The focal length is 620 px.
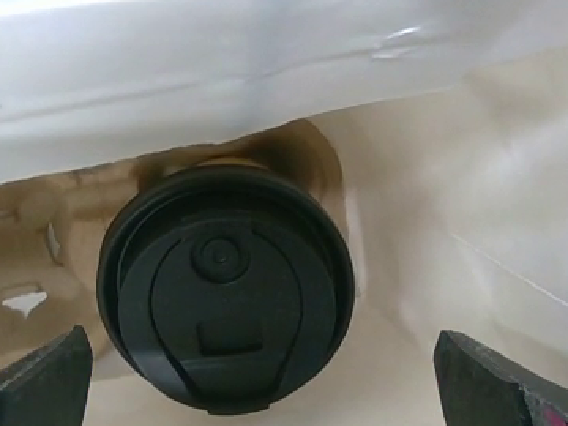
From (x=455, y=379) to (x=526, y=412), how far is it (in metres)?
0.036

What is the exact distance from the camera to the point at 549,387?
10.4 cm

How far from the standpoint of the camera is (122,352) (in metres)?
0.206

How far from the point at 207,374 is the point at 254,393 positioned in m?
0.018

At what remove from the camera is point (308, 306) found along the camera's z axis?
20.0 cm

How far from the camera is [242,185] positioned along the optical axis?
19.9 cm

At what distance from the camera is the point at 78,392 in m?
0.135

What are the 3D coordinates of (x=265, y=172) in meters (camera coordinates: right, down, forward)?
(-0.006, -0.013, 0.201)

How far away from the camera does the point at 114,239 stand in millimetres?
199

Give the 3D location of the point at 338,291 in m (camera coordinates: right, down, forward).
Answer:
(0.018, 0.026, 0.206)

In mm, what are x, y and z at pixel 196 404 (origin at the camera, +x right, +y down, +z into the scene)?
(-29, 64, 202)

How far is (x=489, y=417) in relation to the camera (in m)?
0.113

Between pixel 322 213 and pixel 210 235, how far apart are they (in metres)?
0.037

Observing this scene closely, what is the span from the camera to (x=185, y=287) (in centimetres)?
19.4

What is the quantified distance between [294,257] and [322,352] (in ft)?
0.117

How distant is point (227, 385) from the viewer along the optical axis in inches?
8.03
